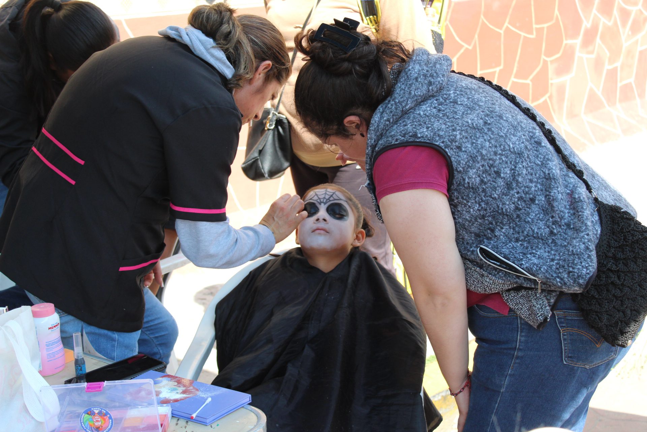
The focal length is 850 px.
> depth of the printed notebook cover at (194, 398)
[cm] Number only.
137.7
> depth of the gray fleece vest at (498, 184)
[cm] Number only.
141.1
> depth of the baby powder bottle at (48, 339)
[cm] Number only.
146.1
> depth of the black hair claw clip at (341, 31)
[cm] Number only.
151.5
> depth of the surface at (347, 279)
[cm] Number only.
202.9
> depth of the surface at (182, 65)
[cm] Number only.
150.9
